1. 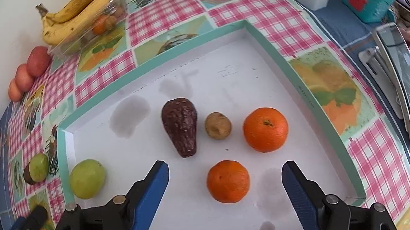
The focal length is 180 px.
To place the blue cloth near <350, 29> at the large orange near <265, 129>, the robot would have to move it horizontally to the left in the image.
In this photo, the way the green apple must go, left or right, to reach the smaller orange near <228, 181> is right.
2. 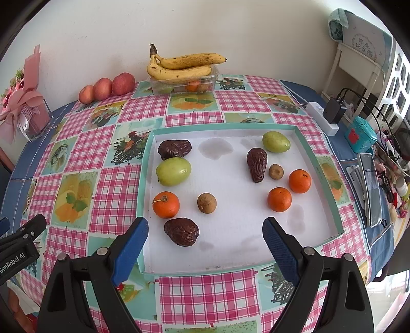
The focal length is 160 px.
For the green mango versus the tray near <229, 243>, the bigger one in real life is the tray.
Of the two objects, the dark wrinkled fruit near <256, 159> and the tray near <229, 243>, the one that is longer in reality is the tray.
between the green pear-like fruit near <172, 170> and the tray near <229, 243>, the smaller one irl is the green pear-like fruit.
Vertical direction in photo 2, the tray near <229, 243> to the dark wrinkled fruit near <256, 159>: up.
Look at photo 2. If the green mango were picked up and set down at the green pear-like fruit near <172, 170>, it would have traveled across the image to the left.
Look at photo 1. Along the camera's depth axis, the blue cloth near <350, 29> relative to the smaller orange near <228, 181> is farther.
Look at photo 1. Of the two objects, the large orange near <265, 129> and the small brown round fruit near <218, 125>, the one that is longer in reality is the large orange.
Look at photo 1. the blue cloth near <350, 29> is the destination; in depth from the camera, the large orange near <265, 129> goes farther
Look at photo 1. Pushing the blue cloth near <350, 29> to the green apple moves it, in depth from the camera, closer
